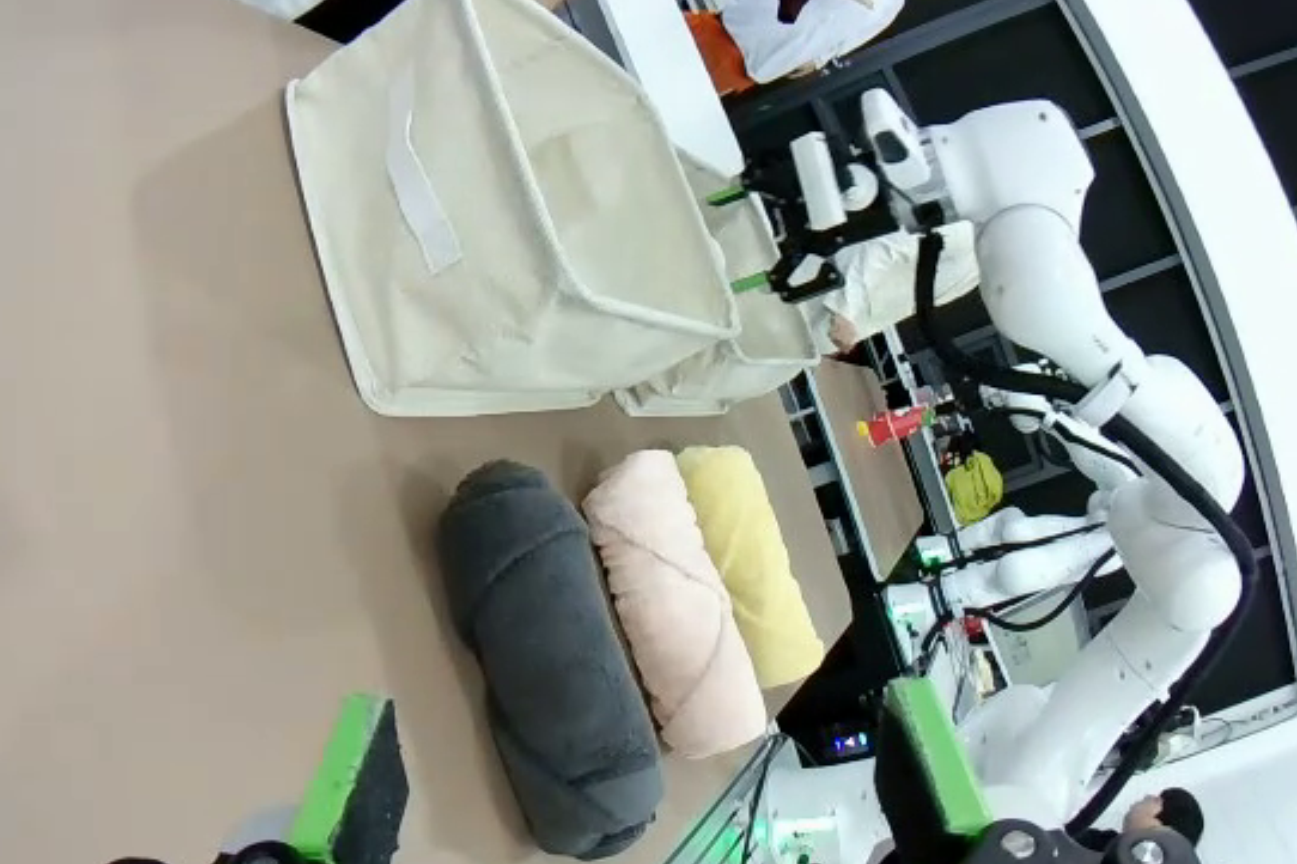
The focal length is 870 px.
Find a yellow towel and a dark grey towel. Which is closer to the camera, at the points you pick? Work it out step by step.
Yellow towel: at (743, 539), depth ≈ 73.2 cm
Dark grey towel: at (573, 731), depth ≈ 41.4 cm
Compare the depths: 41.4 < 73.2
Closer to the camera: dark grey towel
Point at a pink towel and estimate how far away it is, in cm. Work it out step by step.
Pixel: (664, 580)
Opposite edges: (624, 462), (724, 749)
Apparent span = √((724 - 624)² + (749 - 462)²) = 304 px
True span ≈ 20.7 cm
Distance from the camera = focal length × true span / apparent span = 870 × 20.7 / 304 = 59.2 cm
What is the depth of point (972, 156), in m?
0.655
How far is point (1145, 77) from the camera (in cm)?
368.4
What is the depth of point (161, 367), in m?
0.330
